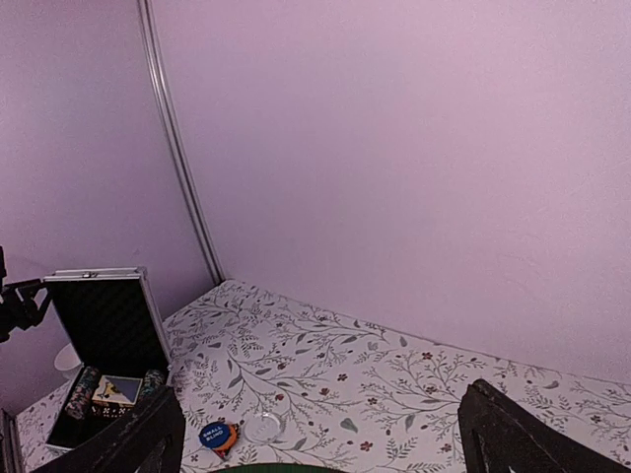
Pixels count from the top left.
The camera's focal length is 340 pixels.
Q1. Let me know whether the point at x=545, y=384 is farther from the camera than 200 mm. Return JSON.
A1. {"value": true}

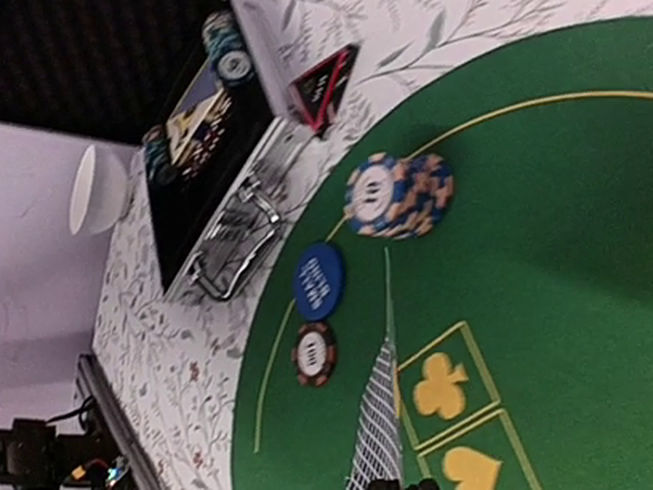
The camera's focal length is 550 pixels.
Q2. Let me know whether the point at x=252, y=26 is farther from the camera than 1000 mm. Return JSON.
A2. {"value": false}

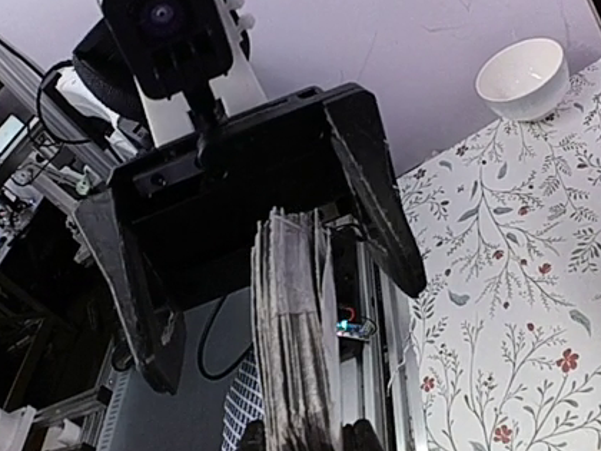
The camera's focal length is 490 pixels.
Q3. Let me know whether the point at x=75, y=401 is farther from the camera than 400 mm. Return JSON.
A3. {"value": true}

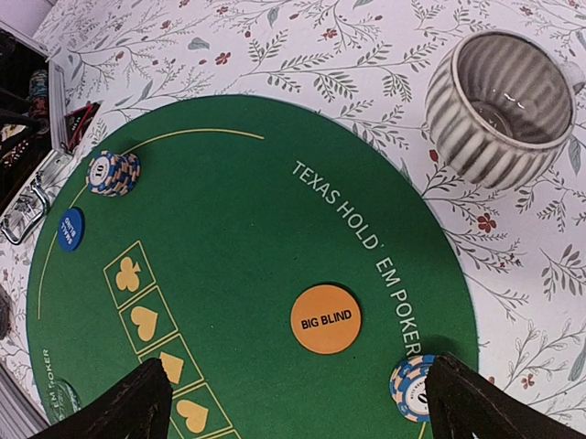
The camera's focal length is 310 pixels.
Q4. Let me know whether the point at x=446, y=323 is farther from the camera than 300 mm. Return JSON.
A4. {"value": false}

